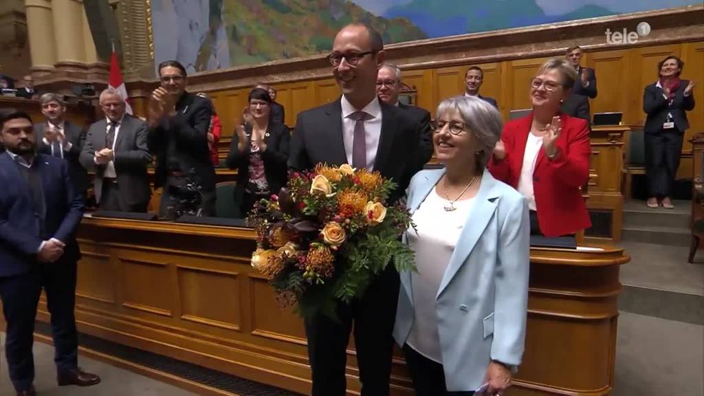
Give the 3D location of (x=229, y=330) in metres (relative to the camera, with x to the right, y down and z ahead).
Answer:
(-0.62, 0.67, 2.42)

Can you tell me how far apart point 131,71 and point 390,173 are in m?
9.02

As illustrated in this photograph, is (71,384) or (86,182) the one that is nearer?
(71,384)

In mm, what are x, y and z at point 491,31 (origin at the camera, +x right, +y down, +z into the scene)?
(1916, -2283, 6508)

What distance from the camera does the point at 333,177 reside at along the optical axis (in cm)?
123

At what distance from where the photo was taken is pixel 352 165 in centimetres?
152

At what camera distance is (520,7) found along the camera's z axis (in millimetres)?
6312

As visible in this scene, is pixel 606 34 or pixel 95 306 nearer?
pixel 95 306

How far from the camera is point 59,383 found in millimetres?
2559

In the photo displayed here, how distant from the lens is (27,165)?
2395 mm

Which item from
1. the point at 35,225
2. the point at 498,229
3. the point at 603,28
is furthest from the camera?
the point at 603,28

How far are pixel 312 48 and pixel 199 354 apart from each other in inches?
260

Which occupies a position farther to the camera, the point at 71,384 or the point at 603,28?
the point at 603,28

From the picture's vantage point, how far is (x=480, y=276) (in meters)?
1.29

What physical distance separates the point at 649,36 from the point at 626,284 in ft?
13.4

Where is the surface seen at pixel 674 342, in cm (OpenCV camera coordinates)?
(180, 81, 266)

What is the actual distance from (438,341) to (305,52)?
7.53 meters

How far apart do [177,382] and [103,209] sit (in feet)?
4.13

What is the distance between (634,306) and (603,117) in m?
2.03

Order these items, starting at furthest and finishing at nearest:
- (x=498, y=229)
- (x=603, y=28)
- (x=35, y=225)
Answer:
1. (x=603, y=28)
2. (x=35, y=225)
3. (x=498, y=229)

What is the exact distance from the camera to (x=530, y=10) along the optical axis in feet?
20.5

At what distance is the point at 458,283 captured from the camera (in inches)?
50.9

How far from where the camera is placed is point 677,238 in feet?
12.7
